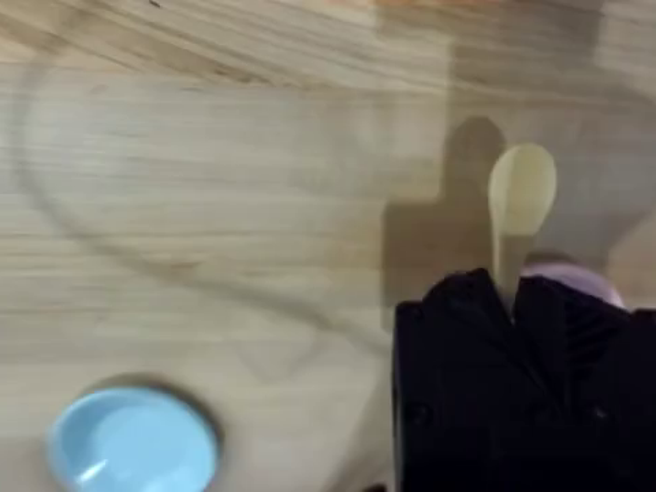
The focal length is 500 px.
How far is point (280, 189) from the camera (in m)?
0.217
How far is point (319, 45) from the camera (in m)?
0.196
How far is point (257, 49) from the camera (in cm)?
19.6
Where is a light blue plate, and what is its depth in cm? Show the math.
Location: (133, 438)
Edge pixels: (47, 440), (215, 440)
Span in pixels = 215 − 47 = 168 px
Actual span ≈ 8.1 cm
Depth = focal length × actual span / span in pixels = 500 × 8.1 / 168 = 24.1 cm
